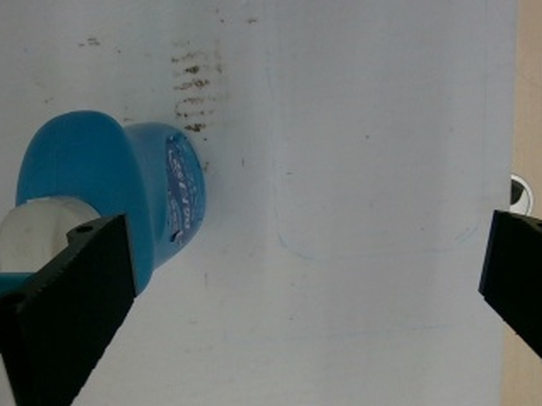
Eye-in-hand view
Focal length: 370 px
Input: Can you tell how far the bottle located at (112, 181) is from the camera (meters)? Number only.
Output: 0.143
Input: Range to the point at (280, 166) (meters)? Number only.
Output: 0.307
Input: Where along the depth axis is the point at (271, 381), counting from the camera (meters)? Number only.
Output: 0.332
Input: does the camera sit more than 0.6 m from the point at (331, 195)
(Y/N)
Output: N
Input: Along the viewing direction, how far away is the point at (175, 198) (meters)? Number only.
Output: 0.210
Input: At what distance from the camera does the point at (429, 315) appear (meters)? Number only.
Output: 0.331
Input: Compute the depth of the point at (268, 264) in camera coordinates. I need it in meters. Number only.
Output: 0.318
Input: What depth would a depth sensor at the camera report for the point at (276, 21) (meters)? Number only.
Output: 0.291
